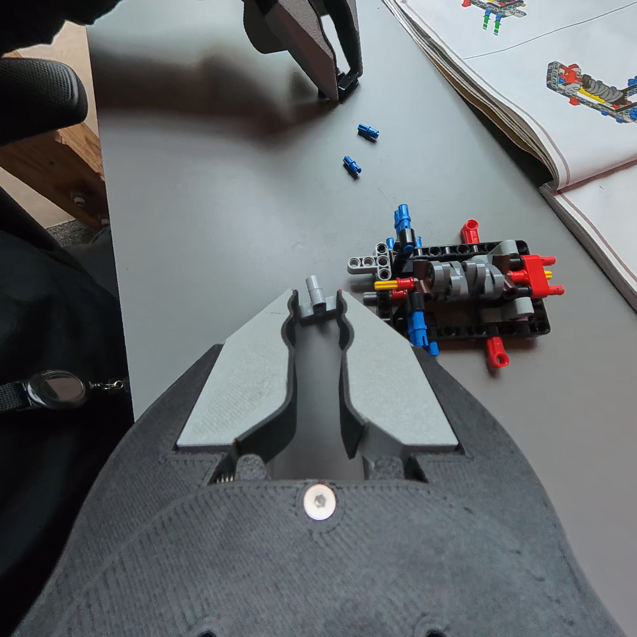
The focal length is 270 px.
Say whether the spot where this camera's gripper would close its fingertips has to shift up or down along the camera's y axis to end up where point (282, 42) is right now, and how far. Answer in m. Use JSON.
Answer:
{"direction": "up", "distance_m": 0.161}

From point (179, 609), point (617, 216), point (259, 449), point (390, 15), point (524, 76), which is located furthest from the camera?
point (390, 15)

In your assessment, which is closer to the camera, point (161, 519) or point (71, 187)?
point (161, 519)

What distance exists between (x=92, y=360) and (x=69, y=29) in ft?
7.12

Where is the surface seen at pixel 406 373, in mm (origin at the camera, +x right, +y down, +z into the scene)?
(27, 17, 84)

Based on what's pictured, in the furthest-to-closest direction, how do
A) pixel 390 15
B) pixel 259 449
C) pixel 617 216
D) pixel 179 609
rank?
pixel 390 15, pixel 617 216, pixel 259 449, pixel 179 609

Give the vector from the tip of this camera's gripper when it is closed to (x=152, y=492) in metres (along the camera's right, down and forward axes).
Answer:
(-0.034, 0.050, -0.098)

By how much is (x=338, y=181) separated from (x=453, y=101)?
0.11 m

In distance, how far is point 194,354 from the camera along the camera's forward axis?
154mm

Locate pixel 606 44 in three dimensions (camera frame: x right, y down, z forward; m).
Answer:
(0.216, -0.205, 0.200)

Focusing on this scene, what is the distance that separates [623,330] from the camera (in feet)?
0.49

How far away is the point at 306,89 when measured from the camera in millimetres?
207

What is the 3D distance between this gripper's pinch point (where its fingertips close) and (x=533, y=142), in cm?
16.7

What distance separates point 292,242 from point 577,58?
0.25 m

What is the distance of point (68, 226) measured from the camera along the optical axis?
992 mm

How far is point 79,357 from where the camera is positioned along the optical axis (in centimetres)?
19.4

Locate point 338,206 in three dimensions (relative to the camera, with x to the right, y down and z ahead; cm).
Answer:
(1.3, -7.4, 17.8)

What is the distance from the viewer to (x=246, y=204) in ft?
0.59

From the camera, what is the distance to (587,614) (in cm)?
4.1

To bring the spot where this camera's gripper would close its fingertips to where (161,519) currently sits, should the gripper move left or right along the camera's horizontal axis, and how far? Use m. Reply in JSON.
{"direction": "left", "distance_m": 0.027}

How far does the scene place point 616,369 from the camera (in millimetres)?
143

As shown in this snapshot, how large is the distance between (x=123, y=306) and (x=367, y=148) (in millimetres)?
193

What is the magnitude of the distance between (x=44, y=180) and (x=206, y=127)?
3.053 ft

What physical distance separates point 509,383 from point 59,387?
0.27 metres

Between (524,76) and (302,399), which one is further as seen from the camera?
(524,76)

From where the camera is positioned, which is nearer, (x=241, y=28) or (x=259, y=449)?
(x=259, y=449)

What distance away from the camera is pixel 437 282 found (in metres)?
0.13
